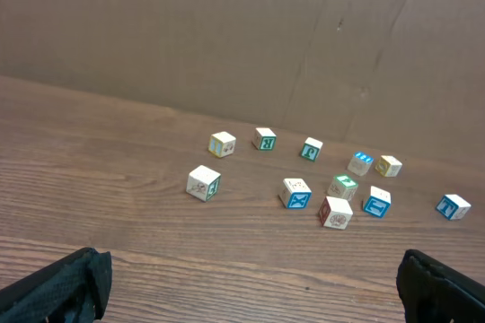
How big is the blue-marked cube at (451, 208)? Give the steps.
True size ≈ 4.1 cm
Endpoints: (445, 217), (460, 197)
Size in the image = √((460 − 445)² + (217 − 197)²) = 25 px
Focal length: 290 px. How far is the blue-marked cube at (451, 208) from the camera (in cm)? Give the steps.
Distance = focal length × true size / size in the image = 290 × 4.1 / 25 = 47.6 cm
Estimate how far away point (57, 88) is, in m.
0.56
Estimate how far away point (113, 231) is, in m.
0.30
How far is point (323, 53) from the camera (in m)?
0.57
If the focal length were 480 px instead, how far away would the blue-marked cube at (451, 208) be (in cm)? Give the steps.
Distance = focal length × true size / size in the image = 480 × 4.1 / 25 = 78.7 cm
